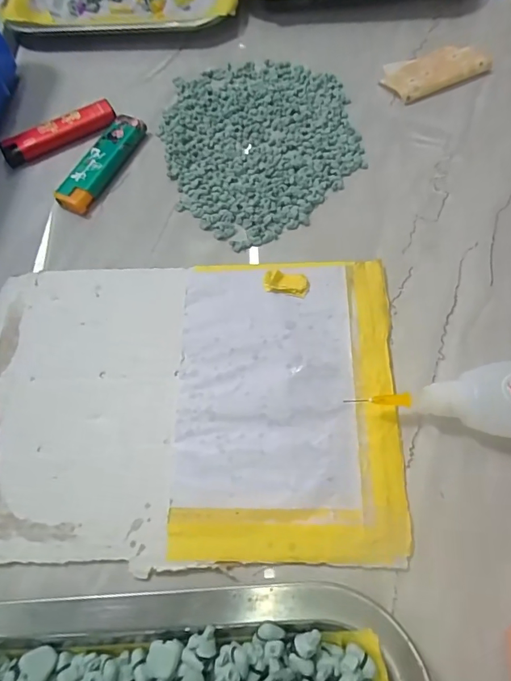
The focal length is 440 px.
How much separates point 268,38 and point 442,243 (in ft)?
0.745

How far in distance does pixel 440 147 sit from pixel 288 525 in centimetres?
25.0

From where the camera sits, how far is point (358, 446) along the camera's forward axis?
8.23 inches

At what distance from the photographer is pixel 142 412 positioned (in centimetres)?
22.2

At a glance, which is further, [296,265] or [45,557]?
[296,265]

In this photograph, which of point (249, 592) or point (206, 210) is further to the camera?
point (206, 210)

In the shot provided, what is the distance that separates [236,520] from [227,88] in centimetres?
28.8

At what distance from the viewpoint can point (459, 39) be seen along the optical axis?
0.330 m

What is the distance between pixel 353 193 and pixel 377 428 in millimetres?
149

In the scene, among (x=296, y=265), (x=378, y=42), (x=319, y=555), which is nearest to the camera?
(x=319, y=555)

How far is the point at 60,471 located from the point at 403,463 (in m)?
0.164

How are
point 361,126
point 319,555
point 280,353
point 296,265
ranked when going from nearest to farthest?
1. point 319,555
2. point 280,353
3. point 296,265
4. point 361,126

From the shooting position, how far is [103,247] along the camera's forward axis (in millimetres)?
273

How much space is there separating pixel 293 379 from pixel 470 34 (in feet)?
1.007

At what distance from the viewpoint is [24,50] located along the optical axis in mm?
363

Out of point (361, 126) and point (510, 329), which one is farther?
point (361, 126)

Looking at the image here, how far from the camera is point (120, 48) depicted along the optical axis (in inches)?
13.84

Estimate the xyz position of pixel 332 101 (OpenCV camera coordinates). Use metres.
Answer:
(0.053, -0.166, 0.308)

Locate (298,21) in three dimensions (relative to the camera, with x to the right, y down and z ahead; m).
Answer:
(0.035, -0.254, 0.352)

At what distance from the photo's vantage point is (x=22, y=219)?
325 mm

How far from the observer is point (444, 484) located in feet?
0.668

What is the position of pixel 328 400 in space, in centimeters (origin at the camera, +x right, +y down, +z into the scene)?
(3.6, 2.9, 21.8)

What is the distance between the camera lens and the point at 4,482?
0.702 ft
